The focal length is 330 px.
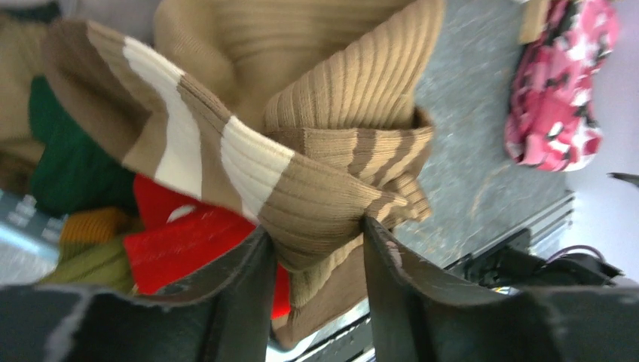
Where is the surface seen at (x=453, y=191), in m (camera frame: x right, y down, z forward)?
(0.181, 0.014, 0.457)

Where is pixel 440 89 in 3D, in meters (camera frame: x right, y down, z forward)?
(0.144, -0.116, 0.405)

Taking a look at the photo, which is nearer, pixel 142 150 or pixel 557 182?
pixel 142 150

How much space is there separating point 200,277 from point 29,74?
16.9cm

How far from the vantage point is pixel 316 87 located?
130mm

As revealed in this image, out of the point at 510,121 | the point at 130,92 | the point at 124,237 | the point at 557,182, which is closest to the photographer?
the point at 130,92

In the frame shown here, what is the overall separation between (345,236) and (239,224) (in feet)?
0.201

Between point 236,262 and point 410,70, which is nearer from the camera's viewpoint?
point 236,262

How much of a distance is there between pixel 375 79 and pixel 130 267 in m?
0.144

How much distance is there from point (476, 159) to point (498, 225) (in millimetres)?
144

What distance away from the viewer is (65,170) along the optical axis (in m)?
0.175

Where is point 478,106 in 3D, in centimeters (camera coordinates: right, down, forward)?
(21.6, -10.6, 45.7)

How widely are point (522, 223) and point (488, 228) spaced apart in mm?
116

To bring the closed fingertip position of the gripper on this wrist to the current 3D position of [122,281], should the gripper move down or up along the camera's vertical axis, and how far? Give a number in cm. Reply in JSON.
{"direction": "down", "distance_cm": 2.9}

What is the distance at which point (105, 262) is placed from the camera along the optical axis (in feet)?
0.497

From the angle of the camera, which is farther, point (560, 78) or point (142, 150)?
point (560, 78)

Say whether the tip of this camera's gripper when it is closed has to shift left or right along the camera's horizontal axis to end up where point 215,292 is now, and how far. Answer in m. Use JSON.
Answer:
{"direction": "left", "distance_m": 0.020}

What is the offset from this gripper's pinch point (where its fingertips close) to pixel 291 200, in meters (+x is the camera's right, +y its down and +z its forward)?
(-0.010, -0.012, -0.034)

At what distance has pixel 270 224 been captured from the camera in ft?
0.397

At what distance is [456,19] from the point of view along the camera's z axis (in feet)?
1.311

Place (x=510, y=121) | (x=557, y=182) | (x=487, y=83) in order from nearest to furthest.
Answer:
(x=487, y=83)
(x=510, y=121)
(x=557, y=182)

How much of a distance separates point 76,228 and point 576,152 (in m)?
0.726

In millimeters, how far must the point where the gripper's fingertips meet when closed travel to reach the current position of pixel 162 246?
79

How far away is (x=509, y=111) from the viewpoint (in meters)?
0.503

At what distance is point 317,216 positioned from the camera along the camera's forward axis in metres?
0.122

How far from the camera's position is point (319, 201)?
11.9cm

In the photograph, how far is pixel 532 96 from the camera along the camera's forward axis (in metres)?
0.469
